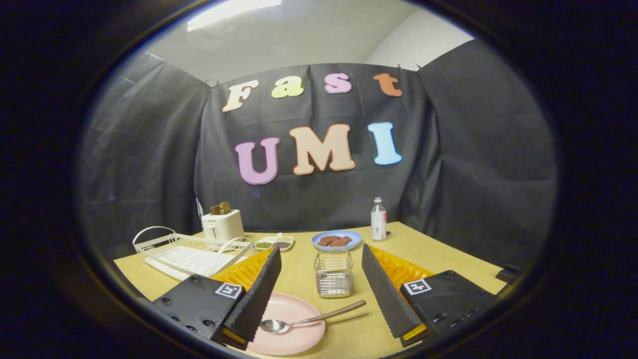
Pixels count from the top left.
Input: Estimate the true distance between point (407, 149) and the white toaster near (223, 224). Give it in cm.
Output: 105.1 cm
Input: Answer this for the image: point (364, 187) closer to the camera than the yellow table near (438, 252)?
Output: no
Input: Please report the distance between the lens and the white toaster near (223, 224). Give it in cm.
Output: 51.7 cm
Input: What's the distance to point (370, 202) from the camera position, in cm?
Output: 91.6 cm
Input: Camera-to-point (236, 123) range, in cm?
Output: 94.8 cm
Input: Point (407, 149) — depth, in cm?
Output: 88.0 cm
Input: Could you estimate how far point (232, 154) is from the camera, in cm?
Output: 95.7 cm
